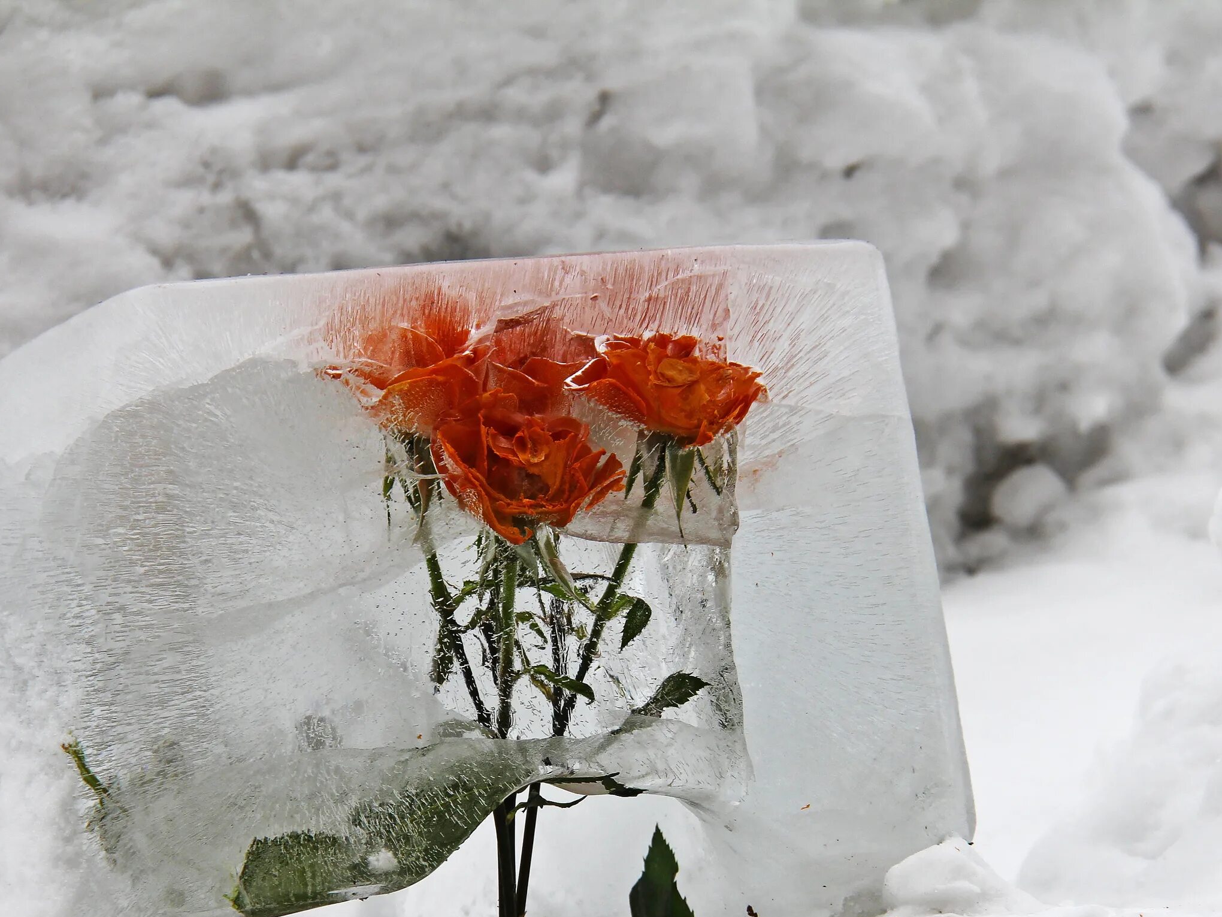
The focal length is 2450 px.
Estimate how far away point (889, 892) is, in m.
0.775
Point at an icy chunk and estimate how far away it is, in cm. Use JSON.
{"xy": [362, 594], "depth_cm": 75.1}
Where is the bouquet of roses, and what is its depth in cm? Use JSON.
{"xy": [526, 491], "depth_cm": 70.8}
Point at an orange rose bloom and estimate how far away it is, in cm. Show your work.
Pixel: (670, 387)
Endpoints: (583, 367), (765, 398)
Size in the image = √((765 − 583)² + (398 − 367)²) = 185 px
Physical size ≈ 5.4 cm
Distance from the camera = focal length × physical size / size in the image = 2450 × 5.4 / 185 = 71.5 cm
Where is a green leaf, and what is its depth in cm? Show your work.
Pixel: (378, 818)
Endpoints: (227, 897), (537, 757)
Size in the image = √((537 − 227)² + (897 − 757)²) = 340 px
Physical size ≈ 10.1 cm
Distance from the camera = focal length × physical size / size in the image = 2450 × 10.1 / 340 = 72.8 cm
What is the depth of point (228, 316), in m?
0.756
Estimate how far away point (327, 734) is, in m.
0.749
